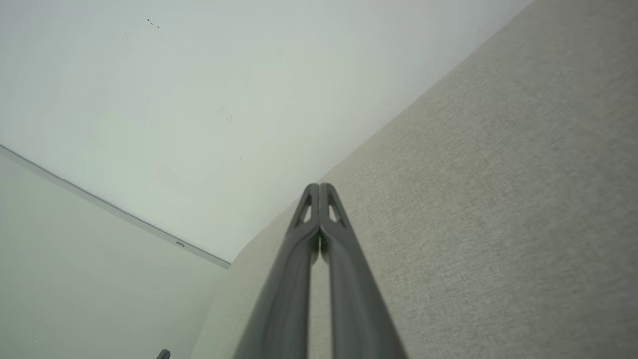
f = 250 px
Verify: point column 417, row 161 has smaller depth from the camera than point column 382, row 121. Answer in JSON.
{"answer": true}

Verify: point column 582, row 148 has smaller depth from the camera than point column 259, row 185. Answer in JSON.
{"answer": true}

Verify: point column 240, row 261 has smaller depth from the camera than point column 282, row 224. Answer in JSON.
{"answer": false}

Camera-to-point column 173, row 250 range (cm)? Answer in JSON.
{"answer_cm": 109.8}

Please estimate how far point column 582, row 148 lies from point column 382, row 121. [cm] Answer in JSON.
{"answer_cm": 47.7}

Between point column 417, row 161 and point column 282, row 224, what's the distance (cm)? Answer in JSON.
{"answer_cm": 36.6}

